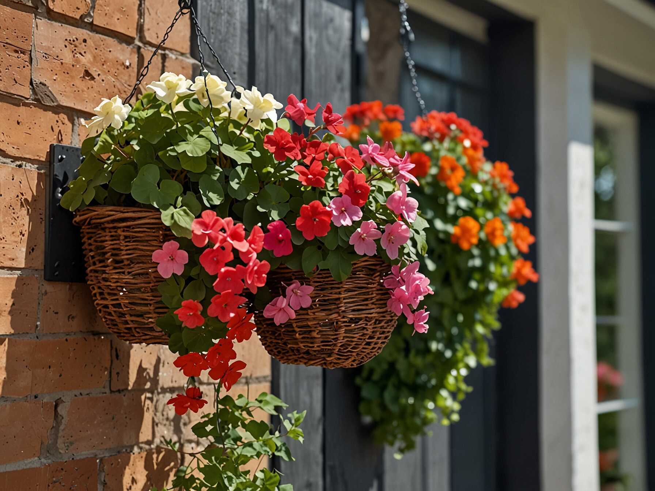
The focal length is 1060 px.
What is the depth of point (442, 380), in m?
2.775
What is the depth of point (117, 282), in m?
1.958
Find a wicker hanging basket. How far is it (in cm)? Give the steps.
Location: (331, 318)
Edges: (262, 343), (387, 299)
Apparent size = √((387 - 262)² + (343 - 299)²) = 133 px
Physical size ≈ 24.9 cm
Distance from the camera = focal length × physical size / apparent size = 1060 × 24.9 / 133 = 198.5 cm
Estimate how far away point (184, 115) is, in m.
1.957
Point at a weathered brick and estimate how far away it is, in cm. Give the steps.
Location: (79, 65)
Edges: (36, 56), (135, 78)
Apparent size = √((135 - 36)² + (78 - 56)²) = 101 px
Physical size ≈ 20.9 cm
Distance from the camera = focal length × physical size / apparent size = 1060 × 20.9 / 101 = 219.3 cm
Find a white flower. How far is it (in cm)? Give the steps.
Location: (107, 115)
Edges: (88, 129), (128, 104)
Apparent size = √((128 - 88)² + (129 - 104)²) = 47 px
Physical size ≈ 8.7 cm
Distance from the camera = focal length × physical size / apparent size = 1060 × 8.7 / 47 = 196.2 cm
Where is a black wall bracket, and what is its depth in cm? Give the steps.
Location: (61, 219)
Edges: (60, 144), (63, 281)
Apparent size = √((63 - 60)² + (281 - 144)²) = 137 px
Physical size ≈ 27.0 cm
Distance from the camera = focal length × physical size / apparent size = 1060 × 27.0 / 137 = 208.9 cm
